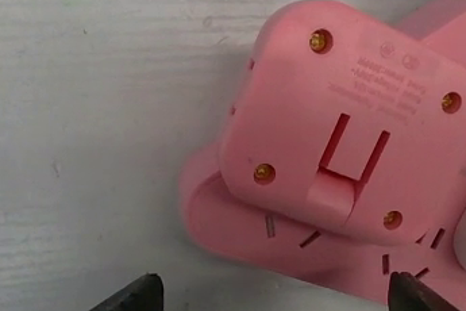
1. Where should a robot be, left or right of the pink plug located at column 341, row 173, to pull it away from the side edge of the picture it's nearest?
left
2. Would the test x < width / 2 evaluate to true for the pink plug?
no
